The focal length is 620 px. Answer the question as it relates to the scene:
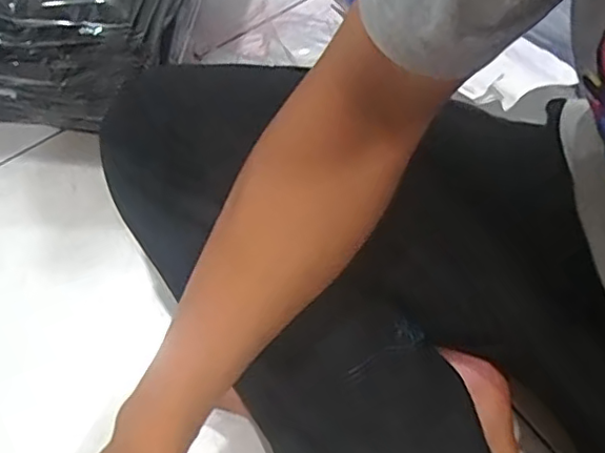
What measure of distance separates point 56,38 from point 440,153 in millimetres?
328

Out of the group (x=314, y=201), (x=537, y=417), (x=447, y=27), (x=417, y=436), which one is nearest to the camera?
(x=447, y=27)

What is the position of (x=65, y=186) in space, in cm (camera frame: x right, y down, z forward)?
(-23.4, -4.0, 58.8)

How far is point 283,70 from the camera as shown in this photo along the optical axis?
482mm

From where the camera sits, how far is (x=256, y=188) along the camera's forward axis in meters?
0.36

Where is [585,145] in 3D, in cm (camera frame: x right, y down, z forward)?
(17.4, -5.1, 41.6)

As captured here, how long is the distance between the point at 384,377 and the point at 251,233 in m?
0.15

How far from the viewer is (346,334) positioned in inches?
16.90

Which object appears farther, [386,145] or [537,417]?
[537,417]

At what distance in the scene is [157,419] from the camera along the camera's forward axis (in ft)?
1.18

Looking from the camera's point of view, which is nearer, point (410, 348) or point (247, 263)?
point (247, 263)

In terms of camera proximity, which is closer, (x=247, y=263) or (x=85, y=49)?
(x=247, y=263)

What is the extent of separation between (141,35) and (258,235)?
23.5cm

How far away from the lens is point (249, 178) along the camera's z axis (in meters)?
0.37

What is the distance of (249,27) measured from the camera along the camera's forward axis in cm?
72.0

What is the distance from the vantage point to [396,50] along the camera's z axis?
32.2 cm

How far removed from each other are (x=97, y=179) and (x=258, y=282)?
0.988ft

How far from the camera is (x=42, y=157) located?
0.62m

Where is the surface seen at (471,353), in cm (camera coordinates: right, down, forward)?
(11.8, 9.0, 46.7)

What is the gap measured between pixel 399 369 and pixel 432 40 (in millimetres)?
221

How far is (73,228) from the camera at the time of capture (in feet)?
1.89

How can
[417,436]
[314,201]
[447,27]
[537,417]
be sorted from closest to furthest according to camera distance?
[447,27]
[314,201]
[417,436]
[537,417]

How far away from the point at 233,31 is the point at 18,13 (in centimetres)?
27.2
